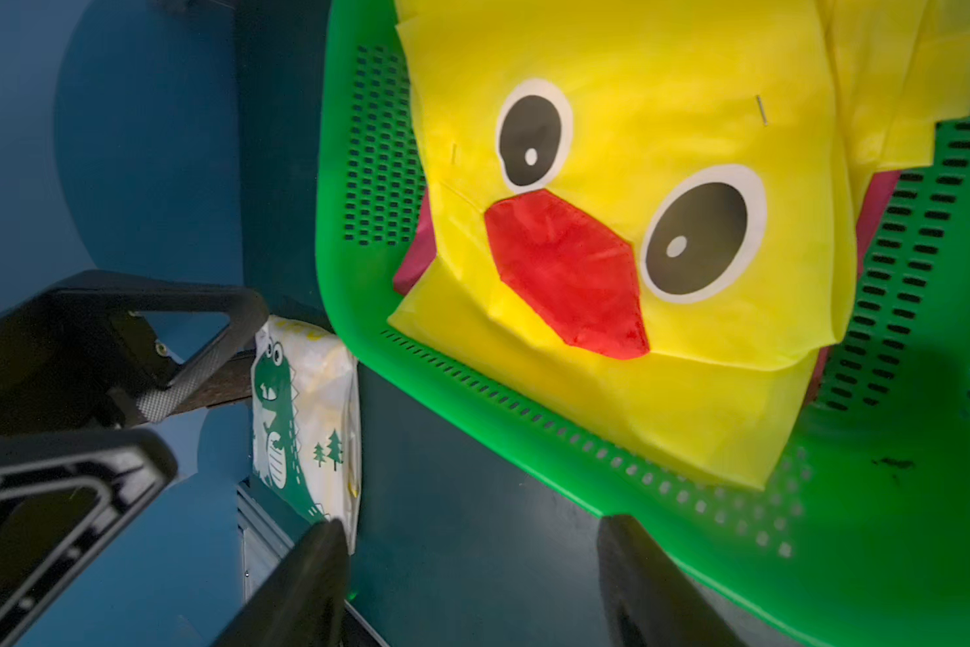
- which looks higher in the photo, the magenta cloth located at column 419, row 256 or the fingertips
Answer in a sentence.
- The magenta cloth located at column 419, row 256 is higher in the photo.
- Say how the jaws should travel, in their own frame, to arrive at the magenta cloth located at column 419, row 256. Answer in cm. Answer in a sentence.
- The hand-frame displacement from the fingertips to the magenta cloth located at column 419, row 256 is 3.2 cm to the left, 3.0 cm down and 25.6 cm forward.
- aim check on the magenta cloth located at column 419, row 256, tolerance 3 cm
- no
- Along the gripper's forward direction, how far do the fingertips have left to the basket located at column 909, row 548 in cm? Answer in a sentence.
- Along the gripper's pointing direction, the basket located at column 909, row 548 lies ahead of the fingertips by 3.6 cm.
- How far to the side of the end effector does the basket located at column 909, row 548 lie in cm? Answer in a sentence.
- The side-to-side move that centers the gripper on the basket located at column 909, row 548 is 14.9 cm to the right.
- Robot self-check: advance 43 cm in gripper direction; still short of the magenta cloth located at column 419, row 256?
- no
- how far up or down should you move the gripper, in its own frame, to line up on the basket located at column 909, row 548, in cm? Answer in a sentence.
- The up/down offset of the basket located at column 909, row 548 from the tool axis, in the end effector's frame, is 4.4 cm down.
